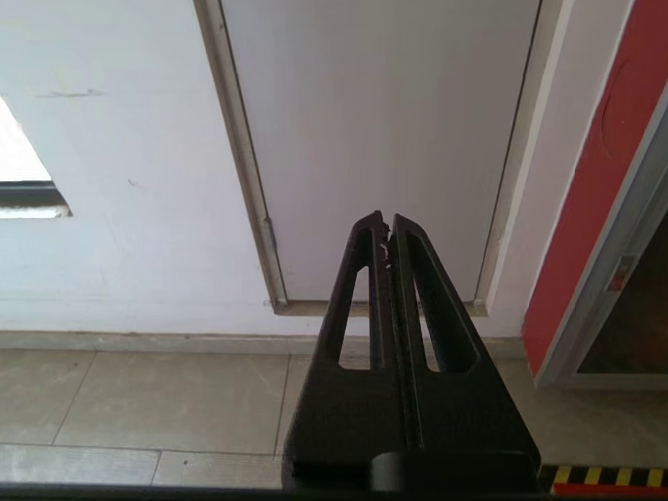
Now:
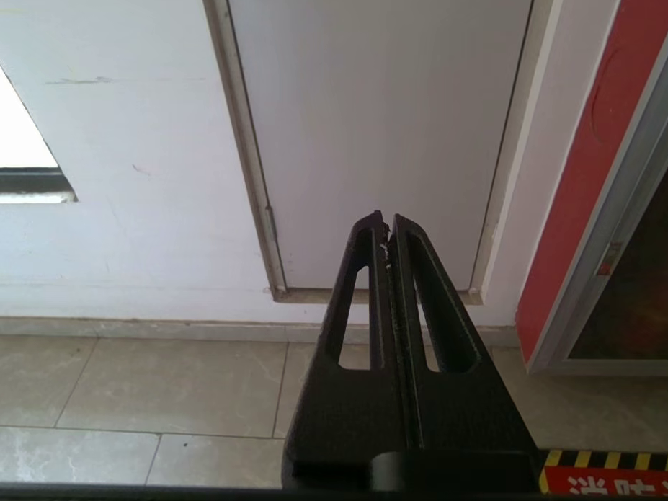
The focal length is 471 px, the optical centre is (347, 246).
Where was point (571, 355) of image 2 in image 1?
[580, 370]
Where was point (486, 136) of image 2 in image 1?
[491, 147]
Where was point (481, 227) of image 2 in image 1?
[486, 238]
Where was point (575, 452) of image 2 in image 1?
[585, 468]
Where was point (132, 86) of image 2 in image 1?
[126, 99]
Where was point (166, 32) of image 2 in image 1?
[159, 44]
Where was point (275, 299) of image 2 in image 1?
[276, 312]
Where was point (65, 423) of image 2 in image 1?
[63, 440]
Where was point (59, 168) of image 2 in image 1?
[52, 182]
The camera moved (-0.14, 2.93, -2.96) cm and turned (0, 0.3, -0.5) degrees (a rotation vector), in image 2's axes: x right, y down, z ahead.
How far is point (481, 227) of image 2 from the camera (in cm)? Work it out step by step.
In image 1: (486, 238)
Lens distortion: small
Without the rotation = (486, 238) rotated by (0, -0.3, 0.5) degrees = (483, 239)
Disparity in y = 239 - 227 = 12 px
Pixels from centre = 239 - 246 = -7 px
Depth = (focal length * move down - pixels from centre * move ahead) / disparity = (471 * 2.93 - (-7) * (-2.96)) / 12 = (1380.03 - 20.72) / 12 = 1359.31 / 12 = 113.3 cm
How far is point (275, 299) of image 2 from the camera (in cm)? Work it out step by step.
In image 1: (276, 312)
Lens distortion: small
Without the rotation = (276, 312) rotated by (0, -0.3, 0.5) degrees = (273, 311)
Disparity in y = 311 - 299 = 12 px
Pixels from centre = 311 - 246 = 65 px
Depth = (focal length * move down - pixels from centre * move ahead) / disparity = (471 * 2.93 - 65 * (-2.96)) / 12 = (1380.03 - (-192.4)) / 12 = 1572.43 / 12 = 131.0 cm
